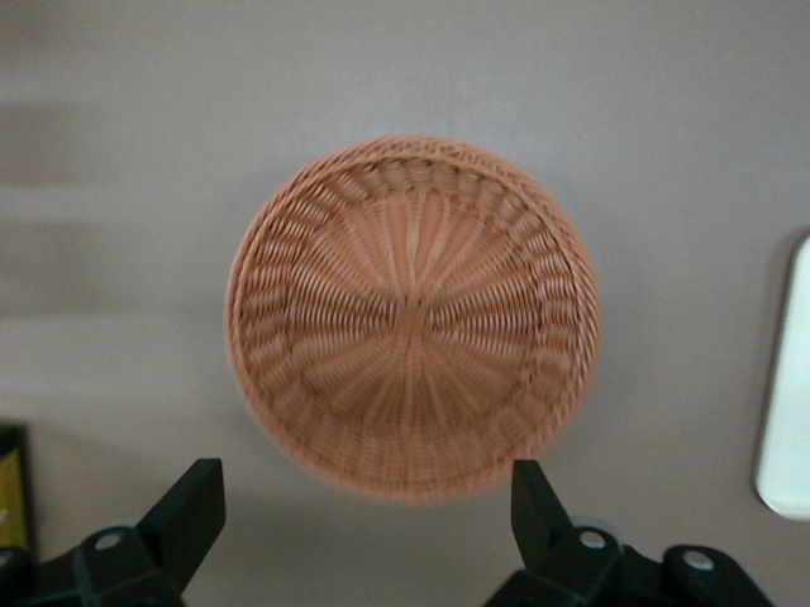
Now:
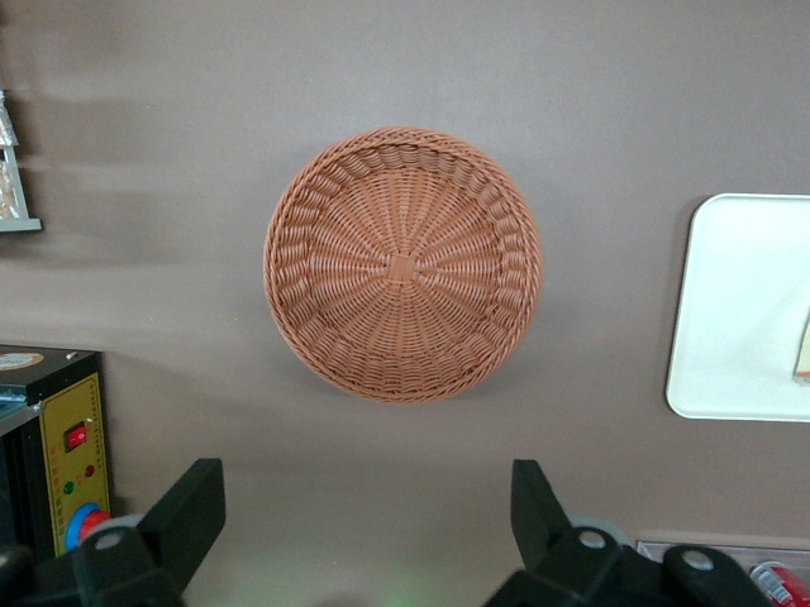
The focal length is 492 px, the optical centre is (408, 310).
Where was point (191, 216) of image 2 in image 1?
[138, 253]
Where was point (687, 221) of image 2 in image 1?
[786, 260]
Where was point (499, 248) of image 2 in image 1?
[538, 295]
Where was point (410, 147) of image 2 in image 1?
[421, 162]
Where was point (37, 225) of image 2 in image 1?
out of view
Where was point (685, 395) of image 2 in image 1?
[782, 484]
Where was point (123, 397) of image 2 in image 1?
[52, 481]
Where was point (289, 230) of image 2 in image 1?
[259, 273]
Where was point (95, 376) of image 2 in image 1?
[13, 456]
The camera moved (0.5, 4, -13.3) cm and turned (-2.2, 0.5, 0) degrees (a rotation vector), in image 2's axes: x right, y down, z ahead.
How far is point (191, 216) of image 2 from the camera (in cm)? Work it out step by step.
Same point in image 1: (138, 253)
Lens distortion: small
Corrected for the turn = (138, 253) rotated by (2.2, -0.5, 0) degrees = (131, 233)
Shift in x = 131 - 191 = -60 px
Pixels from centre = 131 - 408 = -277 px
Depth = (focal length × move right - pixels from centre × move ahead) / shift = (492 × 0.5 - (-277) × (-13.3)) / (-60) = (246 - 3684.1) / (-60) = -3438.1 / (-60) = 57.3 cm
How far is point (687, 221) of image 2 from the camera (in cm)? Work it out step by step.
Same point in image 1: (786, 260)
Lens distortion: small
Corrected for the turn = (786, 260) rotated by (2.2, -0.5, 0) degrees = (781, 241)
Shift in x = 781 - 687 = 94 px
Pixels from centre = 781 - 408 = 373 px
Depth = (focal length × move right - pixels from centre × move ahead) / shift = (492 × 0.5 - 373 × (-13.3)) / 94 = (246 - (-4960.9)) / 94 = 5206.9 / 94 = 55.4 cm
